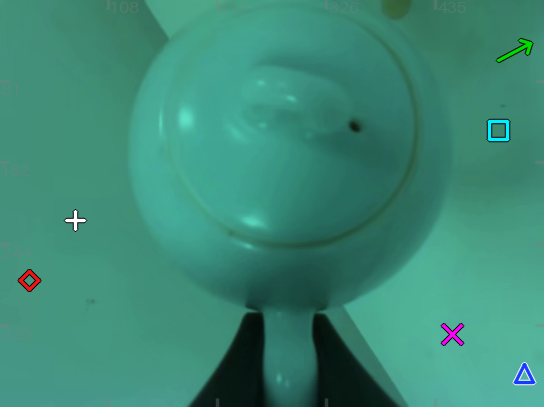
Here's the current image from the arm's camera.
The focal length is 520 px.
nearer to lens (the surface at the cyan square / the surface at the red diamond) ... the surface at the cyan square
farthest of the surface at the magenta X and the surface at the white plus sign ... the surface at the white plus sign
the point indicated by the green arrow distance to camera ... 16.7 centimeters
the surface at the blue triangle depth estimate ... 25.6 centimeters
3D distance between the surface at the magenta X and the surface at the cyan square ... 13.2 centimeters
